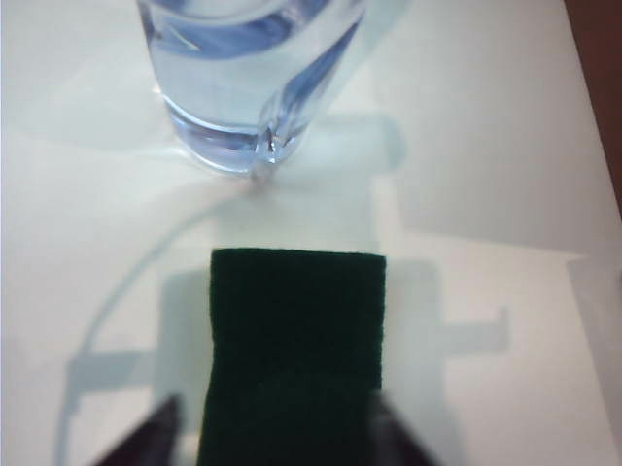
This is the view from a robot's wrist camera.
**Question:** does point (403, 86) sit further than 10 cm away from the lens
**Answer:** Yes.

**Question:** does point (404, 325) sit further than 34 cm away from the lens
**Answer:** No.

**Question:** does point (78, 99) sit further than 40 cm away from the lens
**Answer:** No.

